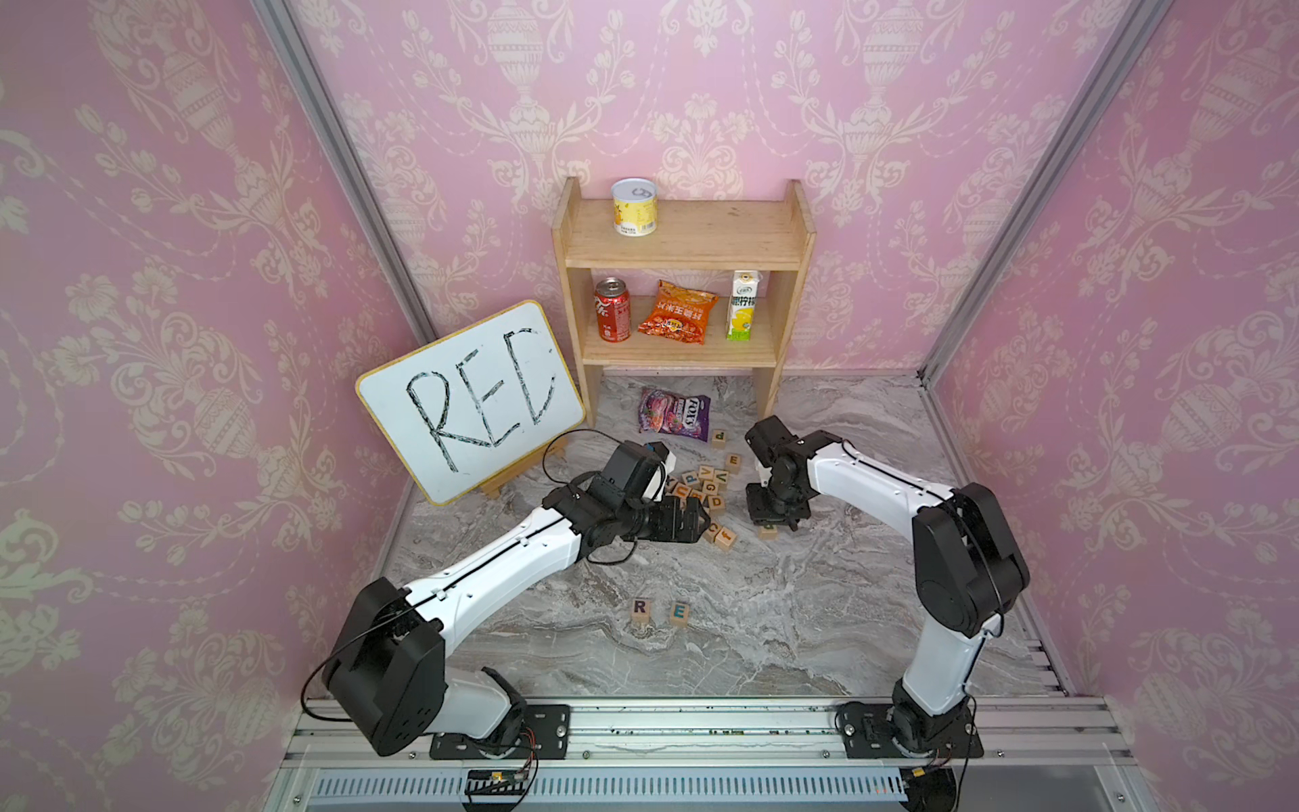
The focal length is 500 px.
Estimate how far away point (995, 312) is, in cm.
103.4
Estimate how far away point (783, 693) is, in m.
0.792
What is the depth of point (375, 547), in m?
0.982
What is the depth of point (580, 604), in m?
0.880
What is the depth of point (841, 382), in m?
1.220
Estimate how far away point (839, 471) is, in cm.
63.0
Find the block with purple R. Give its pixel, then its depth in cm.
(641, 610), 84.4 cm
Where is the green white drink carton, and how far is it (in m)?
(744, 293), 0.910 m
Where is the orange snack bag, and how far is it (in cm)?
(683, 314), 98.2 cm
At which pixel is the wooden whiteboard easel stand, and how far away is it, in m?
(492, 490), 0.976 m
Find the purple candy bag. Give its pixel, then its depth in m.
(660, 411), 1.105 m
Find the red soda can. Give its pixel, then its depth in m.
(612, 298), 0.910 m
